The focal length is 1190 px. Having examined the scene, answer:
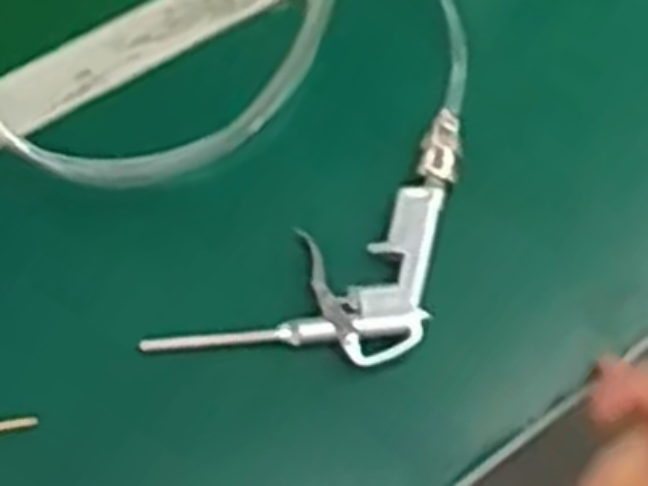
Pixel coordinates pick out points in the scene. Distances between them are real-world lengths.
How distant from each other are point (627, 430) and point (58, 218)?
32.1cm

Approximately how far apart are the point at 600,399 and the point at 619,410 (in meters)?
0.011

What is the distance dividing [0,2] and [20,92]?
0.105 m

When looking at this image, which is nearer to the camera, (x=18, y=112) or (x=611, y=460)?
(x=611, y=460)

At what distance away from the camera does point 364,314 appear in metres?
0.639

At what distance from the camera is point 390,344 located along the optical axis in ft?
2.082

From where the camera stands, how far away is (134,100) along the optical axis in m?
0.709

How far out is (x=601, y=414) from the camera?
23.91 inches

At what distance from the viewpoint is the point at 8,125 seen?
2.234 feet

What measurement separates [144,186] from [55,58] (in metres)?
0.107

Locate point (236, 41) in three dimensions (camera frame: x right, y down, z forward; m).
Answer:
(-0.055, -0.126, 0.736)

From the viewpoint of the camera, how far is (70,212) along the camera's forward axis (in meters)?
0.661

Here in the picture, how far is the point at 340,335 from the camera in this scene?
634mm

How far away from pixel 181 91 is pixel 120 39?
0.176ft

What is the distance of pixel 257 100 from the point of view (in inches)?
28.11

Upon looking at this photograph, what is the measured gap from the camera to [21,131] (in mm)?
682

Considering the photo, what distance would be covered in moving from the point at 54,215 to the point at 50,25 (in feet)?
0.606

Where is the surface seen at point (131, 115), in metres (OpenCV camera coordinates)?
(-0.115, -0.076, 0.703)

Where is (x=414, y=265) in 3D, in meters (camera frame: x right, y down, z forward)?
(0.049, 0.012, 0.658)
